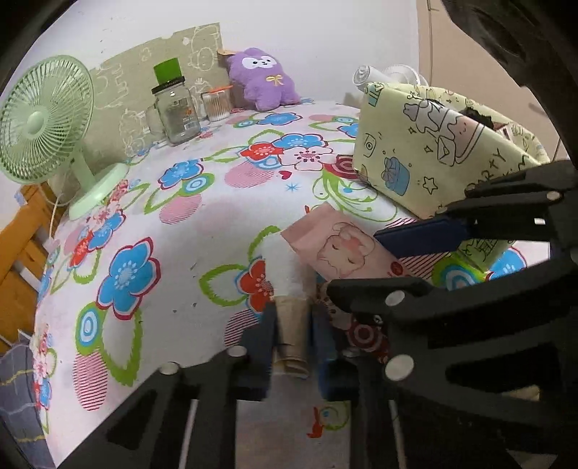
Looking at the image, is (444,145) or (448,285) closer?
(444,145)

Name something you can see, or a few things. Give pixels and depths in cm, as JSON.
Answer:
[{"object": "beige roll", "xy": [292, 333], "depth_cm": 10.0}]

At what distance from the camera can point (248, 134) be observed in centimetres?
33.8

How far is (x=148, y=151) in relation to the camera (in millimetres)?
401

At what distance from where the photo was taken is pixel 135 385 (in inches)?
4.04

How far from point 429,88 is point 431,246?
0.227m

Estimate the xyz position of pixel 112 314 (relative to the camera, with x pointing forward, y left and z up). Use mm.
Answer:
(140, 154, -54)

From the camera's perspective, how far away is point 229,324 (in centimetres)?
13.0

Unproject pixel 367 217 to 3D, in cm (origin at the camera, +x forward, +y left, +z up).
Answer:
(17.5, -6.3, 2.8)

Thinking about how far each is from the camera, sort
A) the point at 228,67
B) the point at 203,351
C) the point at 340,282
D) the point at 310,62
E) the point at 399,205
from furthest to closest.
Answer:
the point at 310,62
the point at 228,67
the point at 399,205
the point at 203,351
the point at 340,282

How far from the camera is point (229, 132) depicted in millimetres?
361

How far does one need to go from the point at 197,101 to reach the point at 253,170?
0.408 m

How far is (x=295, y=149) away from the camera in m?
0.270

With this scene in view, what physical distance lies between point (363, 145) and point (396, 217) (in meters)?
0.068

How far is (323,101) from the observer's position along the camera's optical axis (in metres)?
0.458

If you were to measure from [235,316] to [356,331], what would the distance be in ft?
0.243

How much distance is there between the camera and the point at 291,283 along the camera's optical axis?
0.393ft

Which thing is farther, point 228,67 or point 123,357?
point 228,67
